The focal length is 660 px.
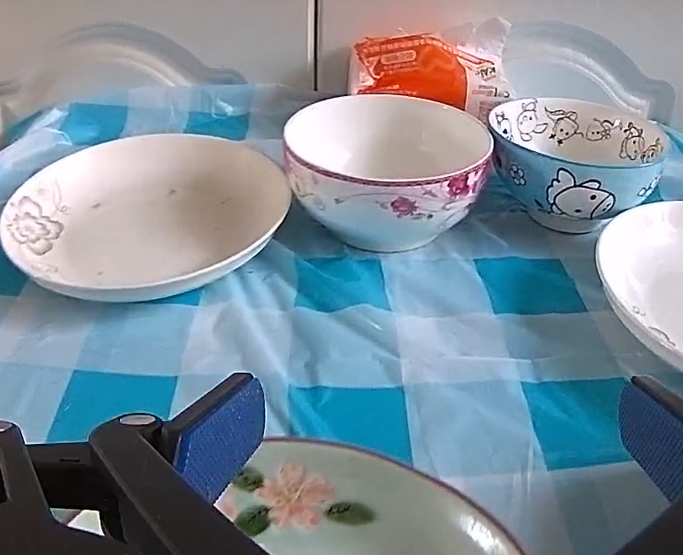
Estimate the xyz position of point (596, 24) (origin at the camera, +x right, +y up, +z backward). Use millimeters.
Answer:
(211, 214, -496)

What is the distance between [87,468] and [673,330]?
0.968ft

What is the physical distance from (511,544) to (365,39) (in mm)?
425

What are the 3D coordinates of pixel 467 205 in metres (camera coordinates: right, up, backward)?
(0.067, 0.039, -0.347)

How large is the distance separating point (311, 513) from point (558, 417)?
0.387 ft

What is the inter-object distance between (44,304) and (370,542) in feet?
0.71

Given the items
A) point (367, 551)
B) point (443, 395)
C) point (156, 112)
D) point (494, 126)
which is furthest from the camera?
point (156, 112)

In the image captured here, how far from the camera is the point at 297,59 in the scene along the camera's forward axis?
1.721 ft

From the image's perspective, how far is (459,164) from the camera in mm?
395

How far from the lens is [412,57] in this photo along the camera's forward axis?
45.2 cm

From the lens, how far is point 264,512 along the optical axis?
0.22 metres

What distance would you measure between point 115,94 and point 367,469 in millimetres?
424

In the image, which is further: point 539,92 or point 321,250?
point 539,92

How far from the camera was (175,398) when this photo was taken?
28.3 cm

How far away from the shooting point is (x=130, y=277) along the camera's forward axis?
1.129ft

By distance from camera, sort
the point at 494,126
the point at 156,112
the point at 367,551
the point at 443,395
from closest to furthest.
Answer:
the point at 367,551
the point at 443,395
the point at 494,126
the point at 156,112

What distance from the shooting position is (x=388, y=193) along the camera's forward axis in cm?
32.4

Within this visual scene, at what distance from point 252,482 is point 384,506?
1.84 inches

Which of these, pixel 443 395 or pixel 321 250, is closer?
pixel 443 395

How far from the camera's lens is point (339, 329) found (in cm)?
32.3

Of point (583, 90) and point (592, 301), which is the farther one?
point (583, 90)

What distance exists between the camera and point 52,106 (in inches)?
21.56

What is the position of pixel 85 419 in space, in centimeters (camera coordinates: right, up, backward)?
(-11.4, -6.3, -26.9)
